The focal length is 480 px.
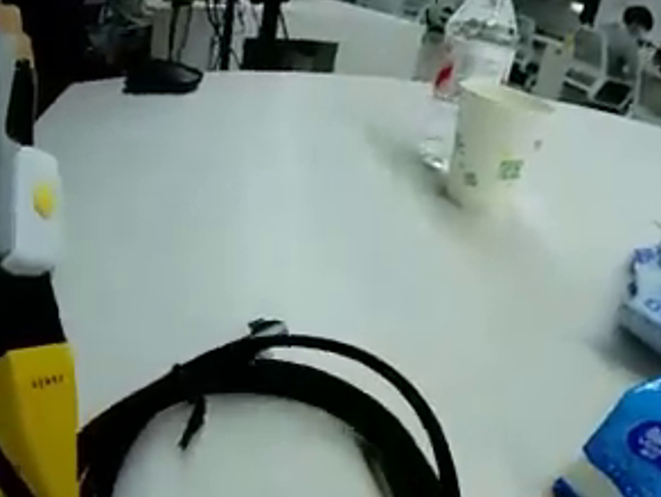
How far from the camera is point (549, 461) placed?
15.7 cm

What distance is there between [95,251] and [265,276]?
10.5 cm

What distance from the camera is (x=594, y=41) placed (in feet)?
10.61

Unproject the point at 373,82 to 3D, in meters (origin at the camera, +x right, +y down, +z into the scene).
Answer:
(0.054, -0.242, 0.671)

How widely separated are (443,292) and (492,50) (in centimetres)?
20.6

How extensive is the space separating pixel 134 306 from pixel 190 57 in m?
1.74

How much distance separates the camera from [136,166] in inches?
13.99

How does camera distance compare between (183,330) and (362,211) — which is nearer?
(183,330)

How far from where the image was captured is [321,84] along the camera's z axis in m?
0.63

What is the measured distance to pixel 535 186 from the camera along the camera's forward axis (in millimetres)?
402

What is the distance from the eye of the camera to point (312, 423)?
17.1 cm

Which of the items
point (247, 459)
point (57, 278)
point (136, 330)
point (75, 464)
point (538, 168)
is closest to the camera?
point (75, 464)

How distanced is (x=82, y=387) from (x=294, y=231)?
0.15m

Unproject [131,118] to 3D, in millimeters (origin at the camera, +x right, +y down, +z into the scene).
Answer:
(-210, -133, 453)

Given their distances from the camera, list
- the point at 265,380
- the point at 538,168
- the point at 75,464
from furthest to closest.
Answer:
the point at 538,168 → the point at 265,380 → the point at 75,464

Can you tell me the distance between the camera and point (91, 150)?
380 mm

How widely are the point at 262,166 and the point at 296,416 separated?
9.24 inches

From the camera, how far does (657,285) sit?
0.845ft

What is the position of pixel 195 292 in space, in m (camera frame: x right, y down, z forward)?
(-0.068, 0.020, 0.232)

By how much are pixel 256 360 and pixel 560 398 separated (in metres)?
0.13

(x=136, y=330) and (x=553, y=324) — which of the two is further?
(x=553, y=324)

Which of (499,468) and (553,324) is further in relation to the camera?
(553,324)

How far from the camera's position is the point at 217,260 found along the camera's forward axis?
256 mm
